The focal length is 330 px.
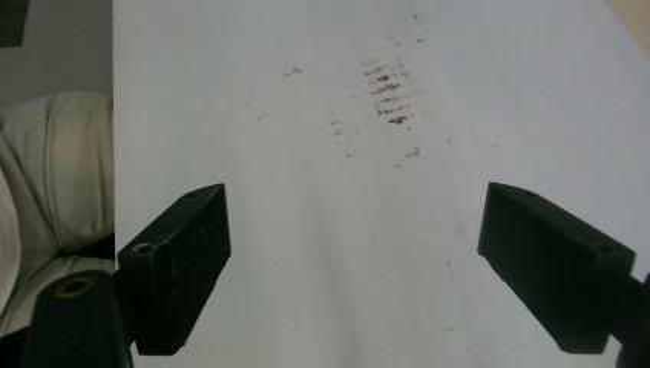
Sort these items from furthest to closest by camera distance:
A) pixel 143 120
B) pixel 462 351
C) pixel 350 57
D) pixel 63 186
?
pixel 63 186
pixel 350 57
pixel 143 120
pixel 462 351

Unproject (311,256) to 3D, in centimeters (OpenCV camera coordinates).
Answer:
(-0.9, 5.3, 24.1)

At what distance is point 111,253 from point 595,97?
0.58m

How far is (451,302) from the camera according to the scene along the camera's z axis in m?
0.23

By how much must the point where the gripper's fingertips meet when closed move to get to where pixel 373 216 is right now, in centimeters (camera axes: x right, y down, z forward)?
(2.8, 1.9, 14.1)

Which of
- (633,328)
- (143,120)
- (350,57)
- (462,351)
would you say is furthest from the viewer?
(350,57)

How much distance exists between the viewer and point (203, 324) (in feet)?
0.73

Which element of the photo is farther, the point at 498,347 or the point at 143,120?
the point at 143,120

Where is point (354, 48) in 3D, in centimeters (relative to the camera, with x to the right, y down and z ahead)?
(2.8, -12.7, 31.2)

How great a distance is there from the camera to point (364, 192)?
260 millimetres

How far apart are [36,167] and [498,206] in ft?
1.57

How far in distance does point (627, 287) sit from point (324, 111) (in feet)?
0.80

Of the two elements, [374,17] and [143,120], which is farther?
[374,17]

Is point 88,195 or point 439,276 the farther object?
point 88,195

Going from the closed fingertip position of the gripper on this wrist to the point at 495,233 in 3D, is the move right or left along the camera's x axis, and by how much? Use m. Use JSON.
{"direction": "right", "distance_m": 0.039}

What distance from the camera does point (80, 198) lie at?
40.3 cm

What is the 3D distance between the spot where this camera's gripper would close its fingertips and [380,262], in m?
0.14

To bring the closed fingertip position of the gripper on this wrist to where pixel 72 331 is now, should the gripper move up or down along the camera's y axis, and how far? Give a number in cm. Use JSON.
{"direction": "down", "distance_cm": 1.7}

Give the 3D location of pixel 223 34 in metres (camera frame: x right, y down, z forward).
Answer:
(-0.096, -0.141, 0.313)

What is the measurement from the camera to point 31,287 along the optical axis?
0.35 metres

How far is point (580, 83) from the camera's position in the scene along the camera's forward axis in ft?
1.01

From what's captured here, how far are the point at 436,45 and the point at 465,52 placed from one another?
0.03 m

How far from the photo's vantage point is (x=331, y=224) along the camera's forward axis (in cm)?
25.0

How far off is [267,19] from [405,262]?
25.8cm

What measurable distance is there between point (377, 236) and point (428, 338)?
0.07 m

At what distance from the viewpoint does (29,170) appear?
1.245 ft

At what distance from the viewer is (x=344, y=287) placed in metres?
0.23
